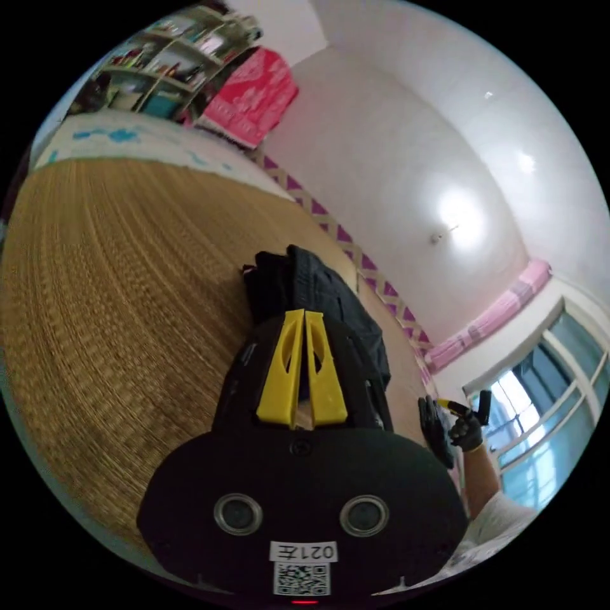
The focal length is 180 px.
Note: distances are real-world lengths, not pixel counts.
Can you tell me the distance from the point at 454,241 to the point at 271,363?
2.129 meters

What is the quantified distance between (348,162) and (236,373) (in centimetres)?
199.3

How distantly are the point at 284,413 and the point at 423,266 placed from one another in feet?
6.650

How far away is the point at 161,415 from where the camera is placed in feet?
0.414

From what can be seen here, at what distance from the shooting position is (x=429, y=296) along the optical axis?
172.3 centimetres

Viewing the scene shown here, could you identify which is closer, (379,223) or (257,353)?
(257,353)

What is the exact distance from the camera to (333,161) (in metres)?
1.390

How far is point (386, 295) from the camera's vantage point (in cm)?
187.7

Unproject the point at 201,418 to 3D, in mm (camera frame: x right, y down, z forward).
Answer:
(-118, 117, 156)

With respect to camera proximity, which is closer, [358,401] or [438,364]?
[358,401]

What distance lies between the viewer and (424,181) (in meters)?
1.227

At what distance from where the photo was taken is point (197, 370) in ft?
0.618

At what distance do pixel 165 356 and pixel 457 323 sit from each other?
248.1cm

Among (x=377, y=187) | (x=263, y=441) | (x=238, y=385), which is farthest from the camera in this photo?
(x=377, y=187)

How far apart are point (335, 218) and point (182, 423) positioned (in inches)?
74.22

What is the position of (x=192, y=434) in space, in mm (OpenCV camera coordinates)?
(-116, 123, 132)

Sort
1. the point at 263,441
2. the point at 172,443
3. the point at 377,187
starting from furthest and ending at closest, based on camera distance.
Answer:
the point at 377,187 → the point at 172,443 → the point at 263,441

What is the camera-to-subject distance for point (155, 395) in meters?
0.133

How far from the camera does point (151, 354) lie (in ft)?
0.503

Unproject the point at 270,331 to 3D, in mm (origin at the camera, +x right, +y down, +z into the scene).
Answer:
(-22, 11, 100)

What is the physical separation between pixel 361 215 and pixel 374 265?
53.4 cm

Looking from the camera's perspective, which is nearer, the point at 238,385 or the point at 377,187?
the point at 238,385

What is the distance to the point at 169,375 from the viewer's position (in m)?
0.158
